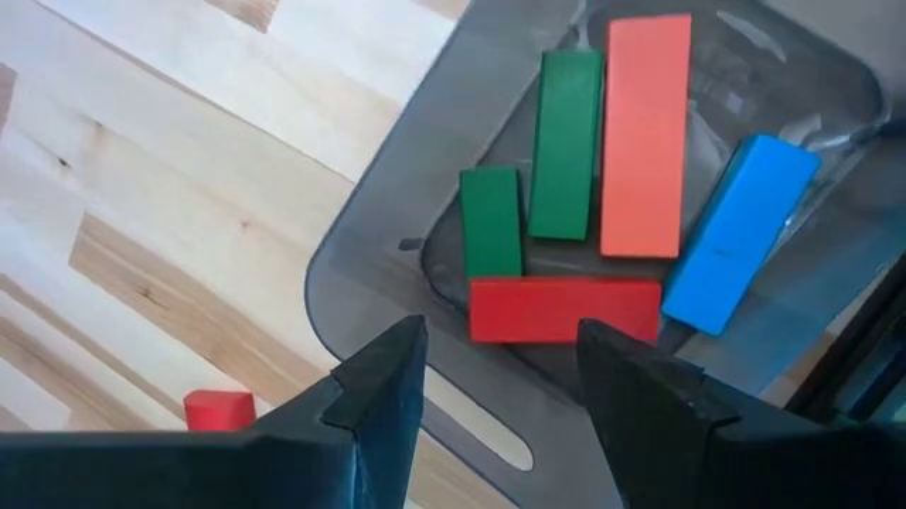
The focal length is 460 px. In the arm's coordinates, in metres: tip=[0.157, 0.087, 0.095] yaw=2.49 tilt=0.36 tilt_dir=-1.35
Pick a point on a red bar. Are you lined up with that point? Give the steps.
Red bar: at (527, 310)
Where the gripper would land: (539, 282)
Gap right in the image ≈ -0.004 m
Gap up in the image ≈ -0.012 m
Image right, in the arm's axes = (cos(yaw), sin(yaw)) = (cos(2.49), sin(2.49)) = (-0.795, 0.606)
Image up, in the arm's axes = (-sin(yaw), cos(yaw)) = (-0.606, -0.795)
Move = gap right × image right + gap up × image up = -0.004 × (-0.795, 0.606) + (-0.012) × (-0.606, -0.795) = (0.010, 0.007) m
New position = tip + move = (0.157, 0.087) + (0.010, 0.007) = (0.167, 0.094) m
Distance to move = √(0.010² + 0.007²) = 0.012 m
Lined up (within 0.02 m)? 0.012 < 0.02, so yes
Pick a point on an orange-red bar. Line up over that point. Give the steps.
Orange-red bar: at (649, 41)
Where the gripper would land: (539, 282)
Gap right in the image ≈ 0.037 m
Gap up in the image ≈ 0.091 m
Image right, in the arm's axes = (cos(yaw), sin(yaw)) = (cos(2.49), sin(2.49)) = (-0.795, 0.606)
Image up, in the arm's axes = (-sin(yaw), cos(yaw)) = (-0.606, -0.795)
Move = gap right × image right + gap up × image up = 0.037 × (-0.795, 0.606) + 0.091 × (-0.606, -0.795) = (-0.085, -0.050) m
New position = tip + move = (0.157, 0.087) + (-0.085, -0.050) = (0.072, 0.037) m
Distance to move = √((-0.085)² + (-0.050)²) = 0.099 m
Lined up before moving (within 0.02 m)? 0.099 ≥ 0.02, so no
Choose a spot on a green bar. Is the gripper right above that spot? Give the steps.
Green bar: at (568, 120)
Where the gripper would land: (539, 282)
Gap right in the image ≈ 0.008 m
Gap up in the image ≈ 0.063 m
Image right, in the arm's axes = (cos(yaw), sin(yaw)) = (cos(2.49), sin(2.49)) = (-0.795, 0.606)
Image up, in the arm's axes = (-sin(yaw), cos(yaw)) = (-0.606, -0.795)
Move = gap right × image right + gap up × image up = 0.008 × (-0.795, 0.606) + 0.063 × (-0.606, -0.795) = (-0.045, -0.045) m
New position = tip + move = (0.157, 0.087) + (-0.045, -0.045) = (0.112, 0.042) m
Distance to move = √((-0.045)² + (-0.045)²) = 0.064 m
Lined up (within 0.02 m)? 0.064 ≥ 0.02, so no
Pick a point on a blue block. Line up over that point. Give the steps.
Blue block: at (772, 168)
Where the gripper would land: (539, 282)
Gap right in the image ≈ 0.081 m
Gap up in the image ≈ 0.043 m
Image right, in the arm's axes = (cos(yaw), sin(yaw)) = (cos(2.49), sin(2.49)) = (-0.795, 0.606)
Image up, in the arm's axes = (-sin(yaw), cos(yaw)) = (-0.606, -0.795)
Move = gap right × image right + gap up × image up = 0.081 × (-0.795, 0.606) + 0.043 × (-0.606, -0.795) = (-0.090, 0.015) m
New position = tip + move = (0.157, 0.087) + (-0.090, 0.015) = (0.067, 0.102) m
Distance to move = √((-0.090)² + 0.015²) = 0.091 m
Lined up before moving (within 0.02 m)? 0.091 ≥ 0.02, so no
